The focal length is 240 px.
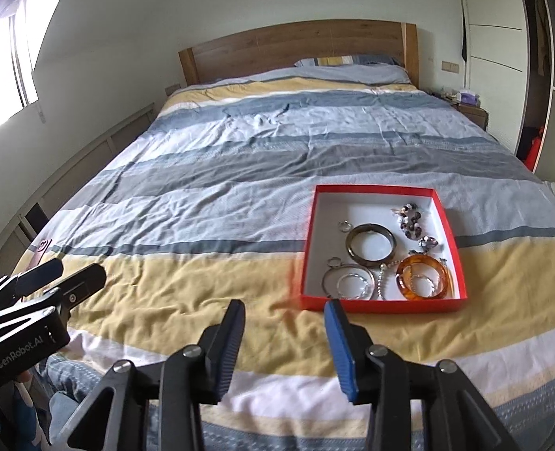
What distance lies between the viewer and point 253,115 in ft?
3.185

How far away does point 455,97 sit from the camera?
132.8 cm

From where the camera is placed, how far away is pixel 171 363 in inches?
2.63

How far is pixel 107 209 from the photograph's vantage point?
57.4cm

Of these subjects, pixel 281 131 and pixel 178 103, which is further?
pixel 178 103

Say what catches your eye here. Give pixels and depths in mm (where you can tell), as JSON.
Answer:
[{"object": "wooden headboard", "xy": [300, 51], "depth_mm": 1471}, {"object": "dark bangle", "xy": [370, 241]}, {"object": "red box", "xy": [311, 245]}, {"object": "amber bangle", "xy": [423, 278]}, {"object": "nightstand", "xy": [472, 112], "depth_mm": 1184}, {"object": "bead chain", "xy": [380, 281]}]

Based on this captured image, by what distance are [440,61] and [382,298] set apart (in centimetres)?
211.9

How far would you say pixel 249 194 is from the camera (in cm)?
48.3

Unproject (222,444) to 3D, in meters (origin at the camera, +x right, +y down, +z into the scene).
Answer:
(-0.059, 0.220, 0.165)

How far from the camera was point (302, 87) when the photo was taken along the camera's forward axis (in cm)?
124.3

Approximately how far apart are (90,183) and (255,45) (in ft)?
4.953

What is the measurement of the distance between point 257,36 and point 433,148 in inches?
64.34

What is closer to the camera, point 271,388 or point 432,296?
point 271,388

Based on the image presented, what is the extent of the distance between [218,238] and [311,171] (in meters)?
0.247

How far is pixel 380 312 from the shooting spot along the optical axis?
252 mm

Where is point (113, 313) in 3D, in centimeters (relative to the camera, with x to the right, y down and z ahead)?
(-26.7, 13.6, 30.8)

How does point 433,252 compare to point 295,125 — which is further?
point 295,125

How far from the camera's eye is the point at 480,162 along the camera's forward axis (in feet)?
1.498
